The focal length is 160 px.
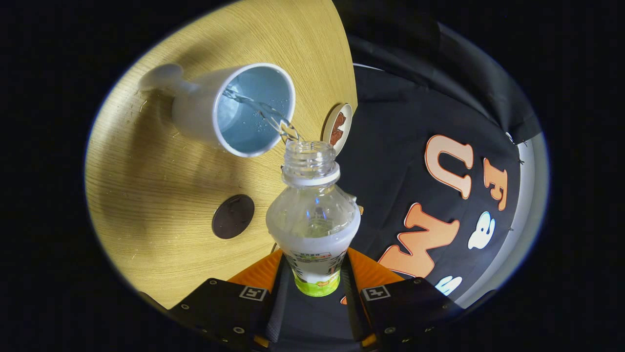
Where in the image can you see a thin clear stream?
[266,113]

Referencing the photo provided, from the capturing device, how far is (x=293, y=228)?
0.08 meters

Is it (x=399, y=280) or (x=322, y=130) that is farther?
(x=322, y=130)

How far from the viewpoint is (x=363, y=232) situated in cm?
60.8

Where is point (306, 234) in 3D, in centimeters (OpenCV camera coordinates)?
(-0.6, 3.3, 8.2)

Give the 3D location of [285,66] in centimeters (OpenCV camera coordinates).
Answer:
(-5.0, -20.7, 18.3)

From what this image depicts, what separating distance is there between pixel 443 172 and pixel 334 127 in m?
0.55

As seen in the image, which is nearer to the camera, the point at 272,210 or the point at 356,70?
the point at 272,210

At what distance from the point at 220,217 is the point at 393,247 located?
62.7 cm

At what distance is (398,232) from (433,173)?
336 millimetres

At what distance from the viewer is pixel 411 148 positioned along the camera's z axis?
0.63 metres

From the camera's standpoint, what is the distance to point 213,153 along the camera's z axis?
175 millimetres

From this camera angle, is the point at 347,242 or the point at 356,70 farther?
the point at 356,70

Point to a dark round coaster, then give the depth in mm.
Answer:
(233, 216), 264 mm

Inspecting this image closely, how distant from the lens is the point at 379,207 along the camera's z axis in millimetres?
613

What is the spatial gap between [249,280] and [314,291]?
0.10 metres

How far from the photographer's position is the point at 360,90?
2.505 ft

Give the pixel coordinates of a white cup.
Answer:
[235, 110]

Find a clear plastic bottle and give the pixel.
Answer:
(312, 215)

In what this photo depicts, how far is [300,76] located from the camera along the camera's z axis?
0.22m

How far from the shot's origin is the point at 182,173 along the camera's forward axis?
0.14 meters

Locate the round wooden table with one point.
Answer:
(147, 186)
